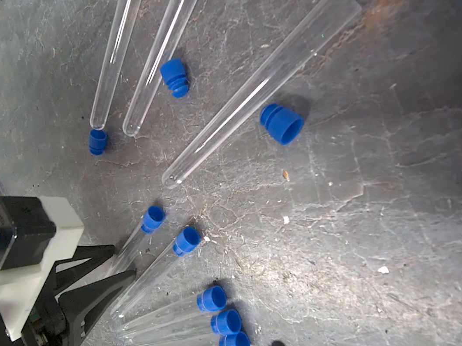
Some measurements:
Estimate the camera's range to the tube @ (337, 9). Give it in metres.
0.136
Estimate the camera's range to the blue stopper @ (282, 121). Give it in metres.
0.152
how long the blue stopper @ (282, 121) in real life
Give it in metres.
0.023
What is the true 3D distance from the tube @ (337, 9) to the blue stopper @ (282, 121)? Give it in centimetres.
5.2
